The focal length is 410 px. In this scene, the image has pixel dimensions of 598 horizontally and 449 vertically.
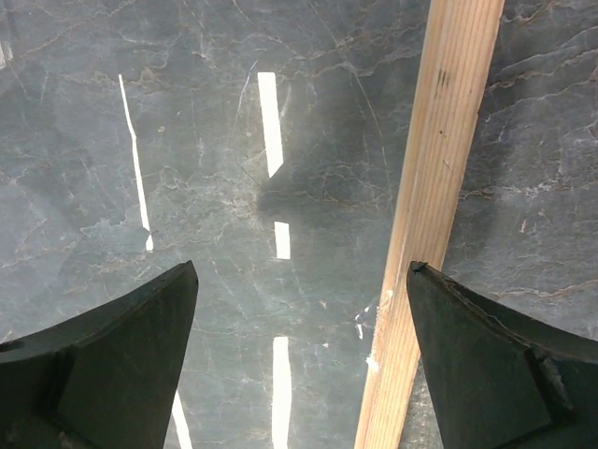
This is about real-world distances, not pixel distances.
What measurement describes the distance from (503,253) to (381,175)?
0.194 ft

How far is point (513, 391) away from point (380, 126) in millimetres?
108

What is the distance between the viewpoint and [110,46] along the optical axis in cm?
17.0

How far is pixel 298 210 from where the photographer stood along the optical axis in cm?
17.8

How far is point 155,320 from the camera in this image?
10.8cm

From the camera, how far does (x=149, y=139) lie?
0.182 metres

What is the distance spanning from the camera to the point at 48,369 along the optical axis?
64 millimetres

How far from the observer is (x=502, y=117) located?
145mm

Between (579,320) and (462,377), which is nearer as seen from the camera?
(462,377)

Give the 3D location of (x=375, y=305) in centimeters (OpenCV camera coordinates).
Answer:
(3.6, 3.8, 18.8)

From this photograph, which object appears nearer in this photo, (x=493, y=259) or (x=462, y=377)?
(x=462, y=377)

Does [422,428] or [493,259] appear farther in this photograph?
[422,428]

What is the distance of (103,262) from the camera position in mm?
217

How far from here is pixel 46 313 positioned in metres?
0.244

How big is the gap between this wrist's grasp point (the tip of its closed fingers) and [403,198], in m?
0.052

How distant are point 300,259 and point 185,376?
0.362 feet

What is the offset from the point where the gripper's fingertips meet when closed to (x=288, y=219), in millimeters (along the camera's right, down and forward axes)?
(-6, -20, 32)

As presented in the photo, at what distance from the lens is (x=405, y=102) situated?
5.94 inches

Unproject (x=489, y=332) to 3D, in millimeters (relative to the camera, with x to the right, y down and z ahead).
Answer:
(40, 22, 83)

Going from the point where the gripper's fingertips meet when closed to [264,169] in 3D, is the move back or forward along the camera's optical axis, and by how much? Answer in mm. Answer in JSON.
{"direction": "forward", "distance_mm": 25}

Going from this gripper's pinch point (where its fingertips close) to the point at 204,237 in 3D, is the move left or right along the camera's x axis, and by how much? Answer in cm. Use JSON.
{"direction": "left", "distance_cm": 4.6}

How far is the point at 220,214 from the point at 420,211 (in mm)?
90

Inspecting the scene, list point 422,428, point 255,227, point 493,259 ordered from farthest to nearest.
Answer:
point 422,428 → point 255,227 → point 493,259

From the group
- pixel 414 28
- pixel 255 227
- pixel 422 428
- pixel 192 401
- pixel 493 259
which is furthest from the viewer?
pixel 192 401

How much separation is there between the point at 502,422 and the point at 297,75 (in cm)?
13.1

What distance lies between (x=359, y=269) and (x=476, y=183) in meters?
0.061

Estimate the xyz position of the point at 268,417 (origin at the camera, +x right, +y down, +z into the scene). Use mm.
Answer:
(-17, 112, 233)
